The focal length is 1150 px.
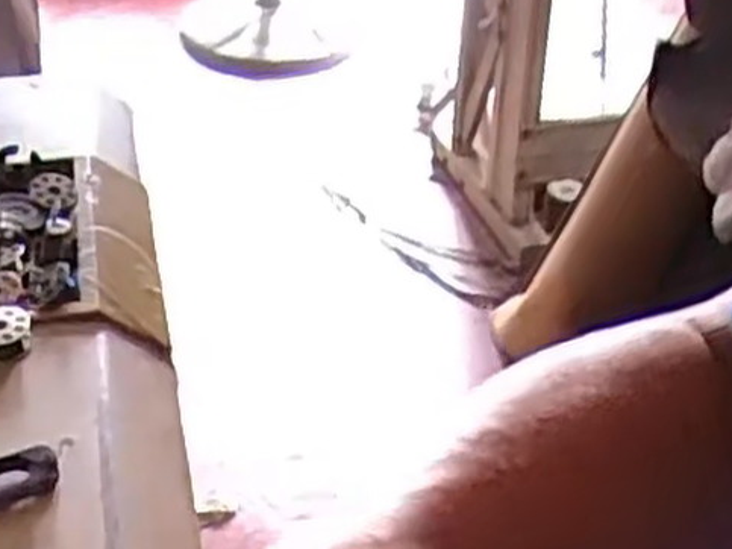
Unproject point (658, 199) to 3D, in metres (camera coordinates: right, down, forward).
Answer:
(0.328, -0.087, 1.379)

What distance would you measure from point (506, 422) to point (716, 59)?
0.955 m

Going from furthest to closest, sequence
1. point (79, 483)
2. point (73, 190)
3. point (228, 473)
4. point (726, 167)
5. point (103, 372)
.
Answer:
point (228, 473)
point (726, 167)
point (73, 190)
point (103, 372)
point (79, 483)

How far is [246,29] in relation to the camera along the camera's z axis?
260.6 centimetres

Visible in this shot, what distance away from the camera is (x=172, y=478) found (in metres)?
0.452

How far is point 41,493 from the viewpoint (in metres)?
0.401

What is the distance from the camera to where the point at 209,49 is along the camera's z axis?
8.200 ft

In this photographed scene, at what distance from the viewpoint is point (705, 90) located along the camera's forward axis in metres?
1.201

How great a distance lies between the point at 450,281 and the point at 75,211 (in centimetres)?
147.3

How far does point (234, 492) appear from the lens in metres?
1.498

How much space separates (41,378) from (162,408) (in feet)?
0.172

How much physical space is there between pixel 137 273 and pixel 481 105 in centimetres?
161.4

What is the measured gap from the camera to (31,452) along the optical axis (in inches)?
16.01

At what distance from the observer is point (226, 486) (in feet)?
4.961

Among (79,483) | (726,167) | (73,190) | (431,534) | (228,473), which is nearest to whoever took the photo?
(431,534)

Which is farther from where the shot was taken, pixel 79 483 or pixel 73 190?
pixel 73 190

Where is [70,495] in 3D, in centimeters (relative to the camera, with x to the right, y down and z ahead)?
(-10.6, 8.0, 40.7)

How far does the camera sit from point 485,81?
2069 mm

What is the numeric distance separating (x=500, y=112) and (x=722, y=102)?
92.1cm

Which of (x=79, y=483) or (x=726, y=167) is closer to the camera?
(x=79, y=483)

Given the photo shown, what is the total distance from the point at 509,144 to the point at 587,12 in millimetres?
266

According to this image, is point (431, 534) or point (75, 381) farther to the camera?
point (75, 381)

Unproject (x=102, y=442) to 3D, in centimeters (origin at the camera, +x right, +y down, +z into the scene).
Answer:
(-10.0, 6.4, 43.1)
